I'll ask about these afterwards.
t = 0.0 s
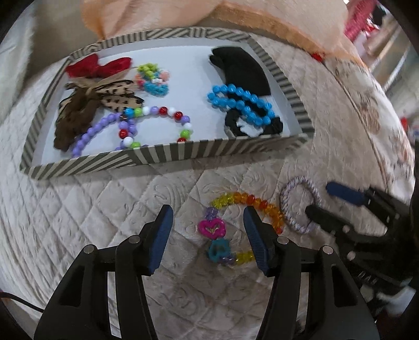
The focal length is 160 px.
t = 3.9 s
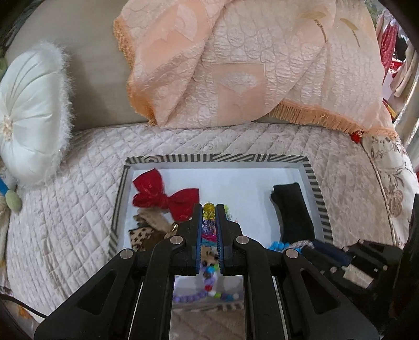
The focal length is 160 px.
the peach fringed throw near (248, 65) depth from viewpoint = 243 mm
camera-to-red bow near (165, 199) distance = 231 mm
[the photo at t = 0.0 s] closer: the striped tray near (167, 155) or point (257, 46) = the striped tray near (167, 155)
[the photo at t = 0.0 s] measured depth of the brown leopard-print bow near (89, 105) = 131 mm
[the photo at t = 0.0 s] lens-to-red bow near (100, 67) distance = 152 mm
